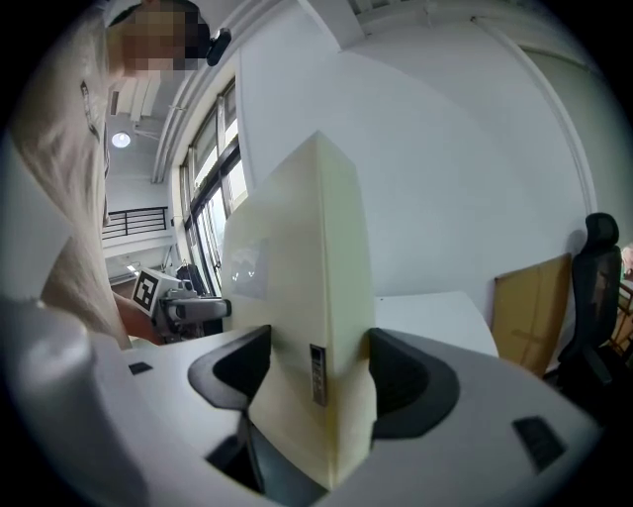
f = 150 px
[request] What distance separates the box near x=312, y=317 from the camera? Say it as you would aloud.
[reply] ten centimetres
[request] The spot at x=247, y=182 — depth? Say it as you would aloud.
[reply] one hundred thirteen centimetres
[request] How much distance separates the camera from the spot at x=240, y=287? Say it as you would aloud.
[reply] sixteen centimetres
